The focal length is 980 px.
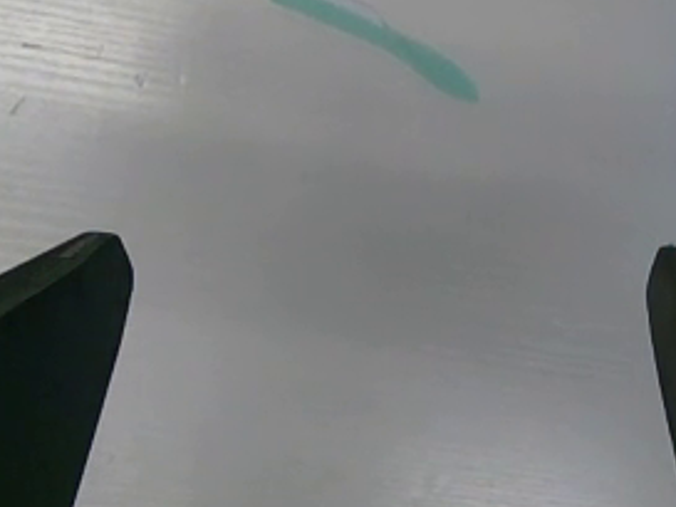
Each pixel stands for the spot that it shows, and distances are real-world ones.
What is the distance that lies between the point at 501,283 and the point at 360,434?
0.307ft

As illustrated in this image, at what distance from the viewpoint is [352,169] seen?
428 millimetres

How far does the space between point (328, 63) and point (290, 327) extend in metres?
0.117

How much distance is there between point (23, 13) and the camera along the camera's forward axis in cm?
39.6

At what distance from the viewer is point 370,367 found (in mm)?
447

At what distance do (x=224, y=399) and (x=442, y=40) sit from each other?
0.184 meters

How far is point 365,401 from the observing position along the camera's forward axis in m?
0.449

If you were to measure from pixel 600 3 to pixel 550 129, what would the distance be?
63 millimetres

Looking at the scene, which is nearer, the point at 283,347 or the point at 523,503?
the point at 283,347

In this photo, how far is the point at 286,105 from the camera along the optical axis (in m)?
0.419

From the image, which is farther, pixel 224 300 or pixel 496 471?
pixel 496 471

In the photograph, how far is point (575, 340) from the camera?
0.460 meters

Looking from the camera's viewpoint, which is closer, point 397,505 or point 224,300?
point 224,300

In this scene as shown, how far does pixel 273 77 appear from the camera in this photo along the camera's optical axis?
416mm

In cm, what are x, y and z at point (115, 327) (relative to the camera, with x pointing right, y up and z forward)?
(-3.4, -1.1, 15.4)

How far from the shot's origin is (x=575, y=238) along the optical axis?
0.450m

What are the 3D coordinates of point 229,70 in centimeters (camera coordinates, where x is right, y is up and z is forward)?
(-4.6, 7.8, 41.2)

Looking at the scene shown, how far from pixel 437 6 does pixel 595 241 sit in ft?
0.437

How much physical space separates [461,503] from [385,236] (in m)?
0.133

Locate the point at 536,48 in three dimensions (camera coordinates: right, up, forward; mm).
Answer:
(90, 93, 431)

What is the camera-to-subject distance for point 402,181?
1.420 ft
